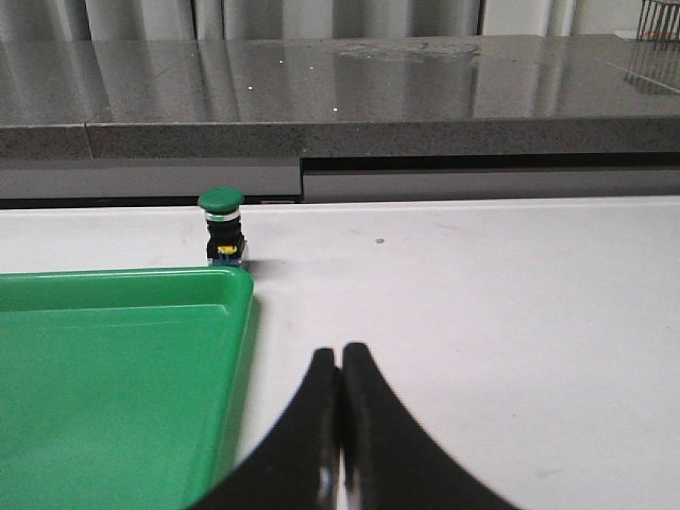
Input: Tell me the distance from the viewpoint to the spot at pixel (444, 482).
Output: ~2.6 inches
Input: For this photo, is the spot at pixel (502, 380) or the spot at pixel (115, 122) closer to the camera?
Output: the spot at pixel (502, 380)
Input: farther from camera: the spot at pixel (660, 203) or the spot at pixel (221, 462)?
Output: the spot at pixel (660, 203)
